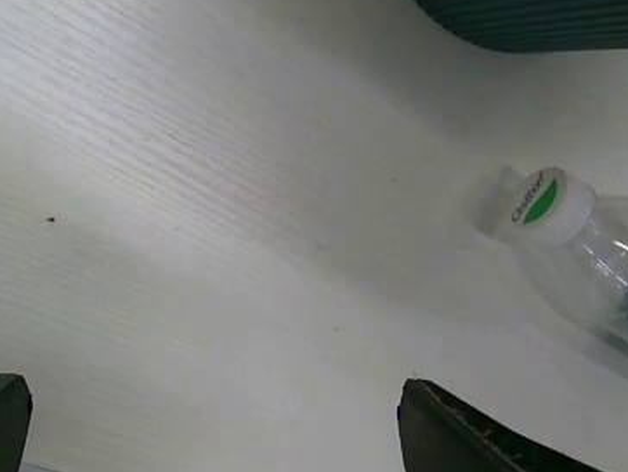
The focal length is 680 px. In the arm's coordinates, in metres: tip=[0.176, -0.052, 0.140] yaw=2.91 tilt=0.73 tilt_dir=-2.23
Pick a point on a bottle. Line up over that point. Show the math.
Bottle: pixel (627, 266)
Going straight down, the gripper lands at: (107, 284)
Offset right in the image ≈ 0.221 m
Offset up in the image ≈ 0.003 m
Image right, in the arm's axes = (cos(yaw), sin(yaw)) = (cos(2.91), sin(2.91)) = (-0.973, 0.230)
Image up, in the arm's axes = (-sin(yaw), cos(yaw)) = (-0.230, -0.973)
Move = offset right × image right + offset up × image up = 0.221 × (-0.973, 0.230) + 0.003 × (-0.230, -0.973) = (-0.216, 0.048) m
New position = tip + move = (0.176, -0.052) + (-0.216, 0.048) = (-0.040, -0.004) m
Distance to move = √((-0.216)² + 0.048²) = 0.221 m
Already lined up (within 0.02 m)? 0.221 ≥ 0.02, so no
